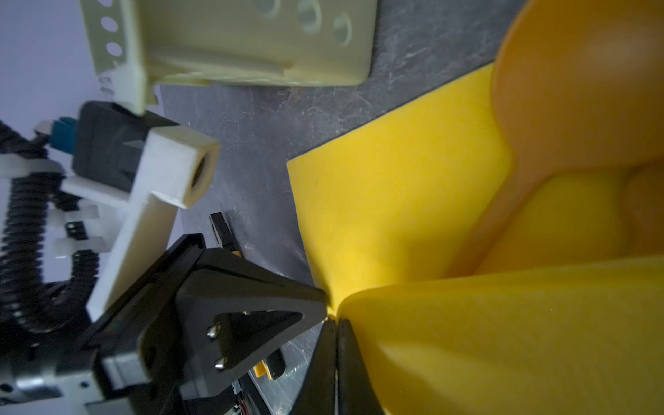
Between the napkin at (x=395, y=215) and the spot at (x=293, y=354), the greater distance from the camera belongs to the spot at (x=293, y=354).
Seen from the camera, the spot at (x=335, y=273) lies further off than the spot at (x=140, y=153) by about 5.0 cm.
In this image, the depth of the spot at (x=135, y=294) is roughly 11.5 cm.
